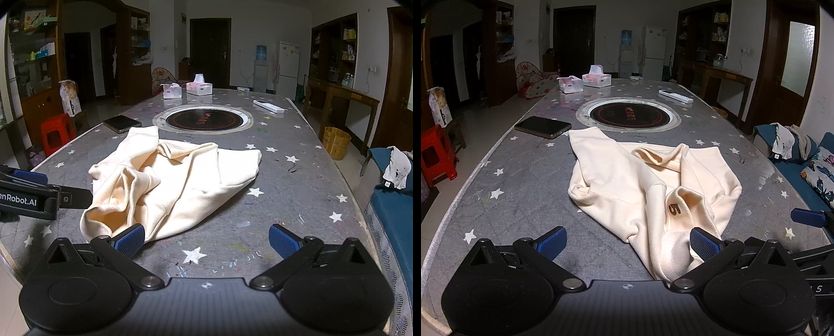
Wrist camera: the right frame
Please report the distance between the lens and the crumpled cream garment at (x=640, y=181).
Roughly 271 mm
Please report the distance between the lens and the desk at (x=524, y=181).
Roughly 290 mm
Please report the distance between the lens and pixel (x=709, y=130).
Roughly 499 mm
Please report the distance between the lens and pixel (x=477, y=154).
Roughly 1539 mm
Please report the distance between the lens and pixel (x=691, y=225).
Roughly 193 mm
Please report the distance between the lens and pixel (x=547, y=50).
Roughly 3366 mm
